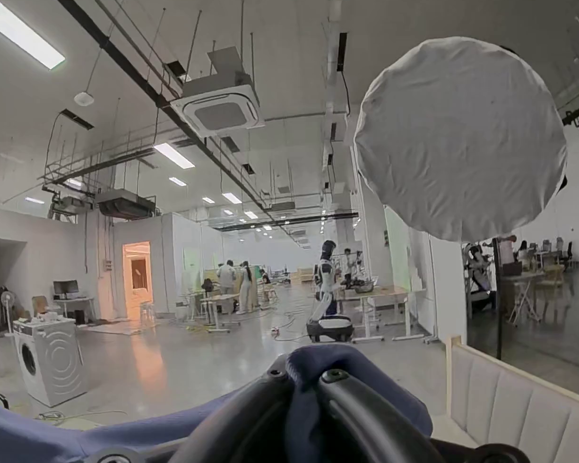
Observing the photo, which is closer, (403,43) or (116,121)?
(403,43)

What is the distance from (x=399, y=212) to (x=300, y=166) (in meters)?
7.69

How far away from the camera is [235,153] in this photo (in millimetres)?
8235

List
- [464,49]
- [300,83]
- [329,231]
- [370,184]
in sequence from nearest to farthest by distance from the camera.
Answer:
[464,49]
[370,184]
[300,83]
[329,231]

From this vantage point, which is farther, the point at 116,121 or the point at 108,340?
the point at 116,121

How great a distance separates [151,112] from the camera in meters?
5.55

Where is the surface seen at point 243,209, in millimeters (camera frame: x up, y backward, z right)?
(680, -8008, -1399)

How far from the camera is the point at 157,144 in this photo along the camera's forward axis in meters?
4.06

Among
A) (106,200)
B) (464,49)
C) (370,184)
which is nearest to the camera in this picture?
(464,49)

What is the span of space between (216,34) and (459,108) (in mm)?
4786

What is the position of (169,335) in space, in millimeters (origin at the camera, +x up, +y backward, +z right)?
(-2202, -5156, -2619)

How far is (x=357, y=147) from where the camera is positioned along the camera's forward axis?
102.5 centimetres

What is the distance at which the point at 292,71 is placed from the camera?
5079mm

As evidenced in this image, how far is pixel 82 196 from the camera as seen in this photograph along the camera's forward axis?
6.33m

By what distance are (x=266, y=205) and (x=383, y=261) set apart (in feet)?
13.41

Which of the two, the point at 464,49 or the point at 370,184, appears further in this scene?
the point at 370,184

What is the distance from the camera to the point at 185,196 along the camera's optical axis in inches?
311.65

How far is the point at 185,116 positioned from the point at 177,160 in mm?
1725

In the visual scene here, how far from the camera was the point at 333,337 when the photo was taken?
3781mm

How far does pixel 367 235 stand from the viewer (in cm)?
592.7

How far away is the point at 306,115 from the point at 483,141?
6570 mm

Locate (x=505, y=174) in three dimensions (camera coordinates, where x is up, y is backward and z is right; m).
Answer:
(0.213, -0.736, 0.760)

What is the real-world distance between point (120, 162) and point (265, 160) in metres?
4.77
